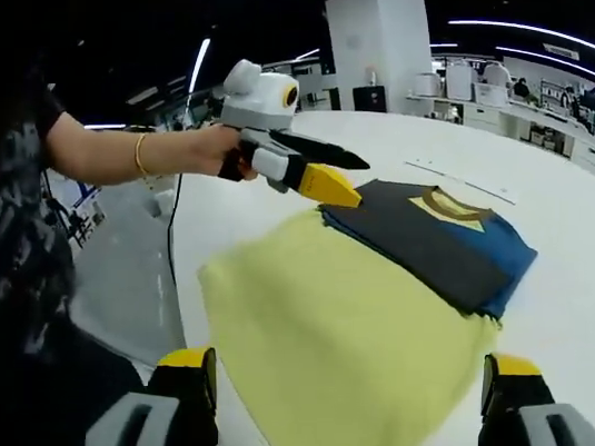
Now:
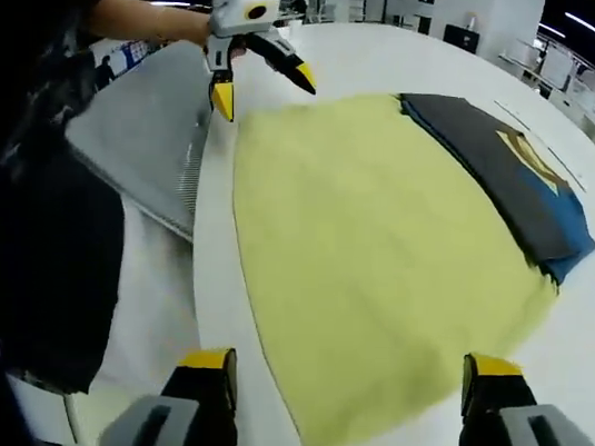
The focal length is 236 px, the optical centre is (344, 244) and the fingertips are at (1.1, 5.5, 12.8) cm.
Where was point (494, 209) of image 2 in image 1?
[420, 283]
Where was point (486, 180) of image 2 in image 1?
[407, 260]
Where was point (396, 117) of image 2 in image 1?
[321, 231]
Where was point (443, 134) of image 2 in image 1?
[361, 232]
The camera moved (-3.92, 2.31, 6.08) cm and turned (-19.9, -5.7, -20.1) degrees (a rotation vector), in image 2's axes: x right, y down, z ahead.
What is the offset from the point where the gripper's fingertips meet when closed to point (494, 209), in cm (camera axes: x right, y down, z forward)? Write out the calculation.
Same point in image 1: (420, 283)
Lens distortion: too large to triangulate
Depth ≈ 19.5 cm
Right of the camera ≈ 14.6 cm
Down from the camera ≈ -3.5 cm
Offset = (right, down, depth) − fingertips = (14.6, -3.5, 19.5) − (1.1, 5.5, 12.8) = (13.5, -9.0, 6.7) cm
Would the fingertips close on that exact spot? no
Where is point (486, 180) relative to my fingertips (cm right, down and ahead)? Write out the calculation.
Same point in image 1: (407, 260)
Lens distortion: too large to triangulate
Depth ≈ 21.1 cm
Right of the camera ≈ 15.1 cm
Down from the camera ≈ -6.8 cm
Offset = (right, down, depth) − fingertips = (15.1, -6.8, 21.1) − (1.1, 5.5, 12.8) = (14.0, -12.3, 8.3) cm
Would the fingertips close on that exact spot? no
